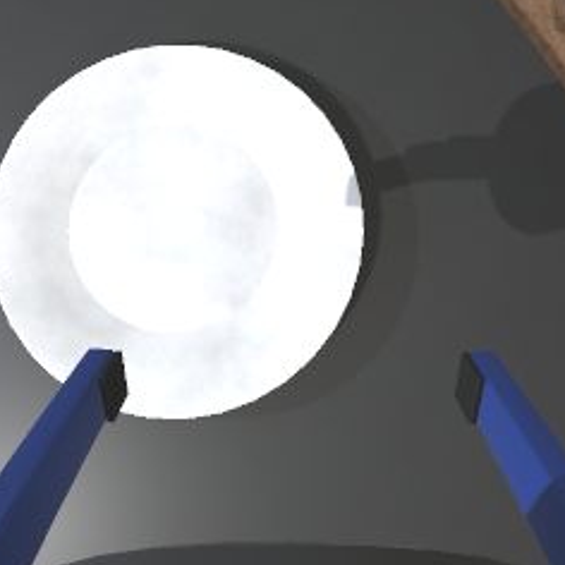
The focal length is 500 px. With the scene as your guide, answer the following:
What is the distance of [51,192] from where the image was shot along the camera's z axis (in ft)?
0.989

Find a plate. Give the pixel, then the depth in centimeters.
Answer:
(178, 228), 31.2 centimeters

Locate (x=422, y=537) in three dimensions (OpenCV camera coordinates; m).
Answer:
(0.093, 0.181, 0.310)

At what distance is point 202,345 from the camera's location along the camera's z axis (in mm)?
303

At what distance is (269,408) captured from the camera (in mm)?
310

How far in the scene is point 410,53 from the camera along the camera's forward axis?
0.345m

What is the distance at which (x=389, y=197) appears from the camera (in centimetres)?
33.1

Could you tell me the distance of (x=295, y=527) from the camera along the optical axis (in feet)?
0.996

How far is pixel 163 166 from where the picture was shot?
31.5 centimetres

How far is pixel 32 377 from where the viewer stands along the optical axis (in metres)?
0.298

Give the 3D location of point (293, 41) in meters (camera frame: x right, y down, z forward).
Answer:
(0.007, -0.177, 0.337)
